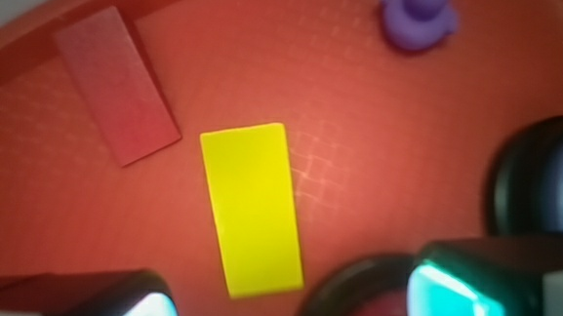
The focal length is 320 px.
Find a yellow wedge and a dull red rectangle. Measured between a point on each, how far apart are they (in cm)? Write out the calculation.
Yellow wedge: pixel (253, 209), depth ≈ 12.1 cm
Dull red rectangle: pixel (117, 86), depth ≈ 13.3 cm
Offset across the image ≈ 7.8 cm
Depth offset = 13.3 - 12.1 = 1.2 cm
Distance = √(offset across the image² + depth offset²) = √(7.8² + 1.2²) = 7.9 cm
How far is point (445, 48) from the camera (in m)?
0.152
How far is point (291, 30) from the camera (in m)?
0.148
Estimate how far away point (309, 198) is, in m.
0.138
